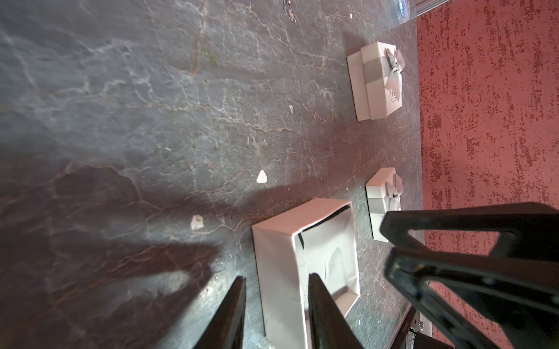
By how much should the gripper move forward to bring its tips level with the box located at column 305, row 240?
About 1.0 inches
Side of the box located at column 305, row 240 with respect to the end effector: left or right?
Right
